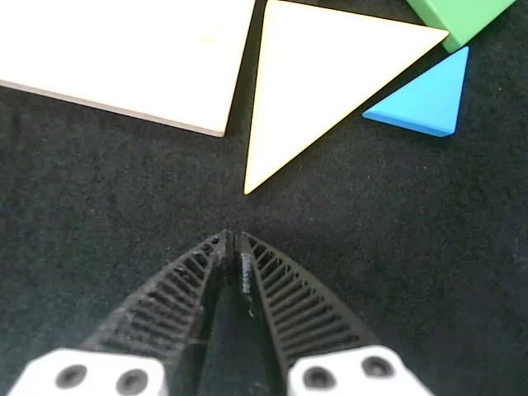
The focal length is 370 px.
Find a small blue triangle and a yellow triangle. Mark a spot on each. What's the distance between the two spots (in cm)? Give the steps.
Small blue triangle: pixel (424, 106), depth ≈ 13.8 cm
Yellow triangle: pixel (327, 59), depth ≈ 13.6 cm
Gap in the image plane ≈ 4.0 cm
Depth gap = 13.8 - 13.6 = 0.2 cm
Total distance = √(gap in the image plane² + depth gap²) = √(4.0² + 0.2²) = 4.0 cm
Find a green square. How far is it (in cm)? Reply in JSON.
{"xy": [460, 16], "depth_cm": 13.7}
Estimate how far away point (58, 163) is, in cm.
13.2
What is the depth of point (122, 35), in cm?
13.5
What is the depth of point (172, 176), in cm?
13.5
